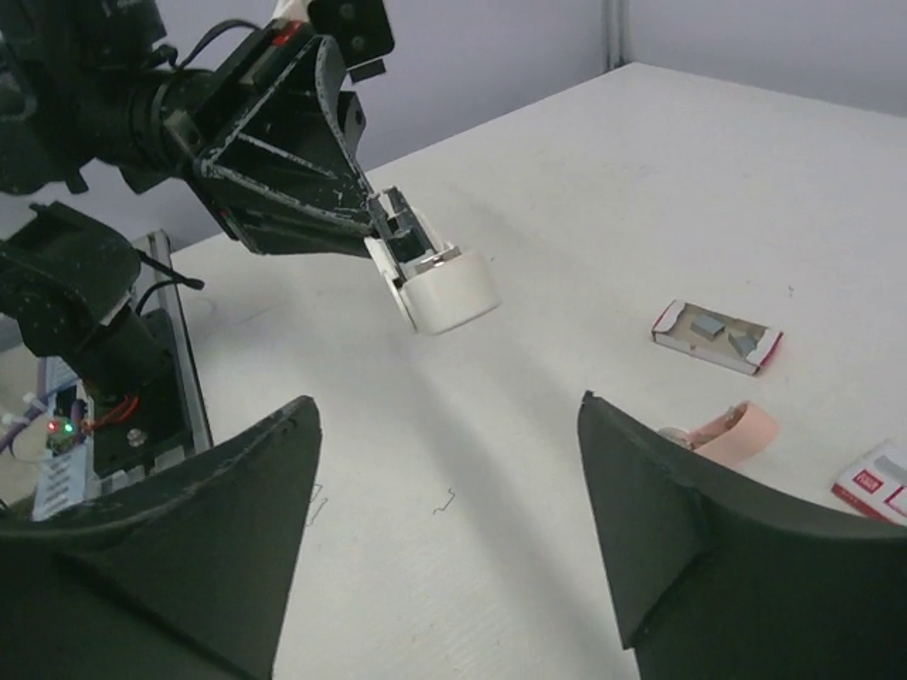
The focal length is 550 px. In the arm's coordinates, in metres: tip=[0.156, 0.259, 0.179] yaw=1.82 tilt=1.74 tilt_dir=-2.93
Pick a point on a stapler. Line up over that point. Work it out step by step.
Stapler: pixel (442, 291)
Spot straight below the gripper: (527, 647)
Gap right in the picture ~ -0.003 m
Gap up in the picture ~ 0.050 m
Picture right, in the arm's axes = (cos(yaw), sin(yaw)) = (cos(1.82), sin(1.82)) = (-0.247, 0.969)
Picture up, in the arm's axes = (-sin(yaw), cos(yaw)) = (-0.969, -0.247)
Move = gap right * picture right + gap up * picture up = -0.003 * (-0.247, 0.969) + 0.050 * (-0.969, -0.247) = (-0.048, -0.015) m
Target = tip + move = (0.156, 0.259) + (-0.048, -0.015) = (0.108, 0.244) m
Distance to move = sqrt((-0.048)**2 + (-0.015)**2) = 0.050 m
Lined up to begin with (within 0.02 m)? 0.050 >= 0.02, so no
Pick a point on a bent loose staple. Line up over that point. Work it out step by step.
Bent loose staple: pixel (452, 499)
Spot straight below the gripper: (527, 647)
Gap right in the picture ~ -0.037 m
Gap up in the picture ~ 0.084 m
Picture right, in the arm's axes = (cos(yaw), sin(yaw)) = (cos(1.82), sin(1.82)) = (-0.247, 0.969)
Picture up, in the arm's axes = (-sin(yaw), cos(yaw)) = (-0.969, -0.247)
Move = gap right * picture right + gap up * picture up = -0.037 * (-0.247, 0.969) + 0.084 * (-0.969, -0.247) = (-0.072, -0.057) m
Target = tip + move = (0.156, 0.259) + (-0.072, -0.057) = (0.084, 0.202) m
Distance to move = sqrt((-0.072)**2 + (-0.057)**2) = 0.092 m
Lined up to begin with (within 0.02 m)? 0.092 >= 0.02, so no
